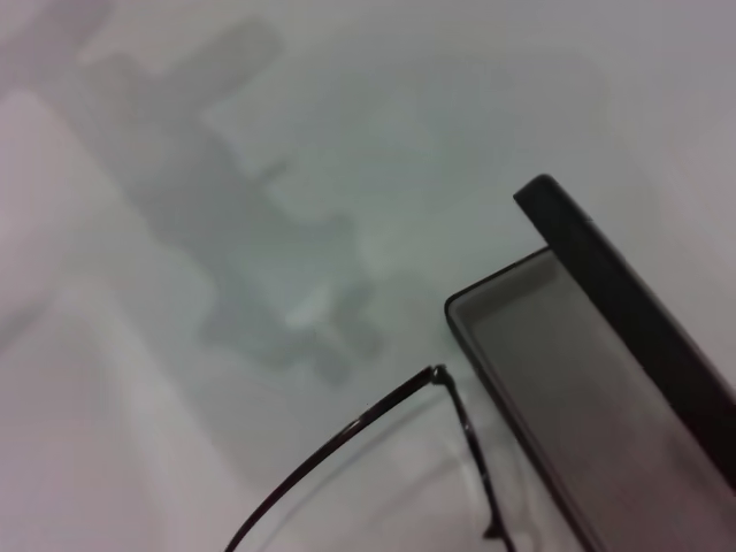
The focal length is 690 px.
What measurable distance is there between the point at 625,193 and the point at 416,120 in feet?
0.424

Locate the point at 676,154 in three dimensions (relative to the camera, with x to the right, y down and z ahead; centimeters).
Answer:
(16.6, -6.8, 38.8)

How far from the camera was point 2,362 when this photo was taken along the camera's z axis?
14.83 inches

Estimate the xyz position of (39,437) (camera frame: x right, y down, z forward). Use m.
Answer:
(-0.169, 0.080, 0.353)

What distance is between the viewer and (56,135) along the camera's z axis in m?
0.458

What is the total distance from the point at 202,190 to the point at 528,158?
0.633 feet

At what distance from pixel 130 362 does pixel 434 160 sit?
20.3 cm

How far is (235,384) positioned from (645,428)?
196 millimetres

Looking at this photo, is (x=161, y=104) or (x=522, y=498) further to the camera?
(x=161, y=104)

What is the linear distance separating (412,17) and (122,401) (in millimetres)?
303

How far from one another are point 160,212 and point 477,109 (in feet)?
0.656

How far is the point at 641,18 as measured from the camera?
0.439 meters

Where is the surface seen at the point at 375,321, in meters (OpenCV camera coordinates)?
(0.000, 0.023, 0.363)

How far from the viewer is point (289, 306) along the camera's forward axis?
0.374m

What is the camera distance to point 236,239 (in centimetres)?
39.9

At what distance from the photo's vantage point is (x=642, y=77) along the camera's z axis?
1.368 ft

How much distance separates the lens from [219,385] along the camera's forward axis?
356 mm

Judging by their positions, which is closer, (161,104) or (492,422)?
(492,422)

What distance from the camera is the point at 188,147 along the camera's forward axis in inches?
17.24

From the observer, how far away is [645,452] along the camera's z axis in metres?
0.300
